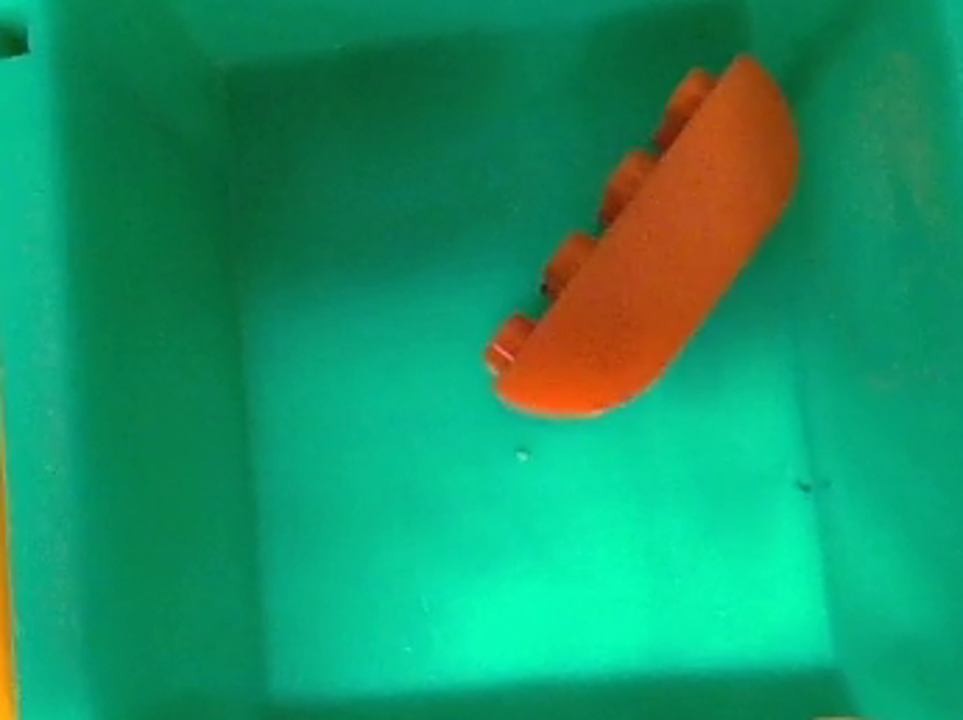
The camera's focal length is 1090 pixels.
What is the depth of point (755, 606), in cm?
18.7
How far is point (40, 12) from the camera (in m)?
0.131
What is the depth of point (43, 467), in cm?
12.5
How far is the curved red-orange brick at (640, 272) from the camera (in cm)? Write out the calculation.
True span ≈ 6.1 cm
Endpoints: (537, 413), (778, 85)
Span in pixels = √((778 - 537)² + (413 - 85)²) = 407 px
Depth = focal length · true span / span in pixels = 1090 · 6.1 / 407 = 16.3 cm
